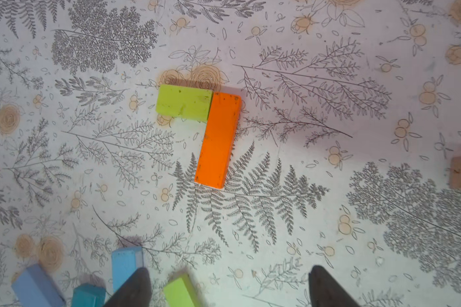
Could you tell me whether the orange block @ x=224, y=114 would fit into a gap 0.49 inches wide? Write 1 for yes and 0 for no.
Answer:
0
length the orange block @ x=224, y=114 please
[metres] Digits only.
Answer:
0.089
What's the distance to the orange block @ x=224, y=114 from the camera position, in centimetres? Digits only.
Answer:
22.6
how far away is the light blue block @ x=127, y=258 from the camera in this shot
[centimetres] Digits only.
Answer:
23.2
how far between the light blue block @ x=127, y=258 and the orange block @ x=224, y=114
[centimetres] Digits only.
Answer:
17.3
